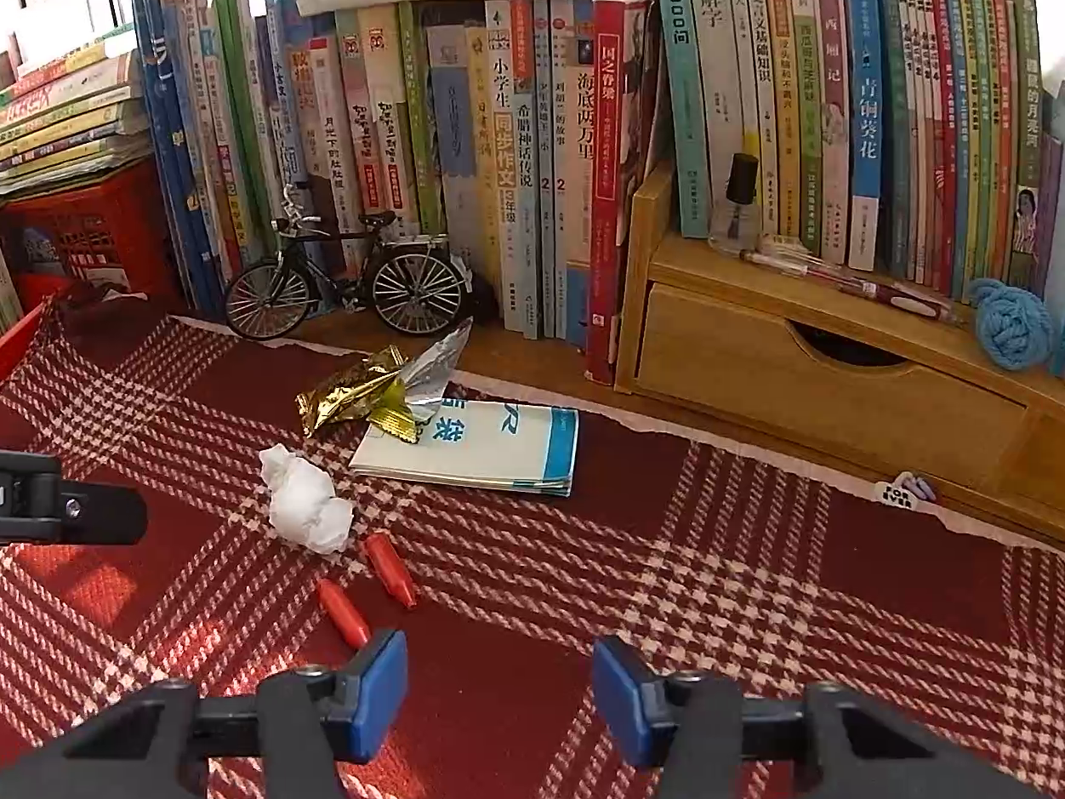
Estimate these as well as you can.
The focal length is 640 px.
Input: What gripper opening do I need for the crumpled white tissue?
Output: 0.039 meters
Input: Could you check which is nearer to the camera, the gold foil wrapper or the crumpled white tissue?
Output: the crumpled white tissue
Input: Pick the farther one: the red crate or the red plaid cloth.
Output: the red crate
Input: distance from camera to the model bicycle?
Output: 0.442 meters
